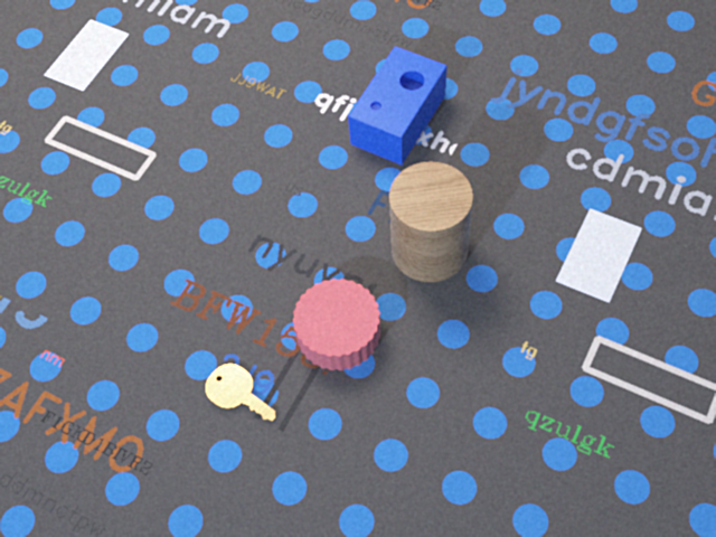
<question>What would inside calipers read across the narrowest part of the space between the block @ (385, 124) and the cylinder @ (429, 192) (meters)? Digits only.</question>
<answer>0.043</answer>
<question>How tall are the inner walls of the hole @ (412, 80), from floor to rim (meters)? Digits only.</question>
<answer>0.011</answer>
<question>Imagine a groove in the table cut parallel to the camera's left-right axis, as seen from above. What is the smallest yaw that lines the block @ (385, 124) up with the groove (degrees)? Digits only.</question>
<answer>62</answer>
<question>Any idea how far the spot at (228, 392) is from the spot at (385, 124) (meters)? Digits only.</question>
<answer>0.197</answer>
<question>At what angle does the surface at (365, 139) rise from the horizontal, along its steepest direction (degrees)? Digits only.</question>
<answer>90</answer>
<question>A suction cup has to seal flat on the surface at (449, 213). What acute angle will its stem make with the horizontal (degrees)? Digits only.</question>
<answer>90</answer>
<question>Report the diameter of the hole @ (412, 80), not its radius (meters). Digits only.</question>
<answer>0.017</answer>
